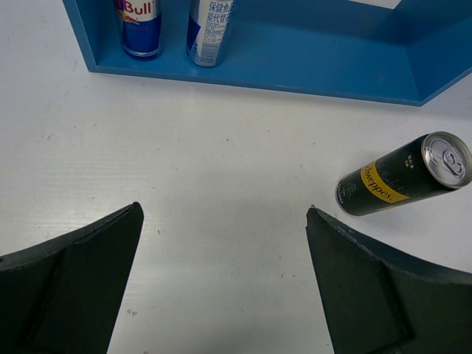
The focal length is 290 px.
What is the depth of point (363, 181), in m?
0.323
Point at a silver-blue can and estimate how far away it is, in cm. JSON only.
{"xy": [210, 16], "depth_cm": 30.8}
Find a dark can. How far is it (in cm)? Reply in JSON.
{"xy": [431, 166], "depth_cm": 24.7}
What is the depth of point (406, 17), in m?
0.495
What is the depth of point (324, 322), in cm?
32.8
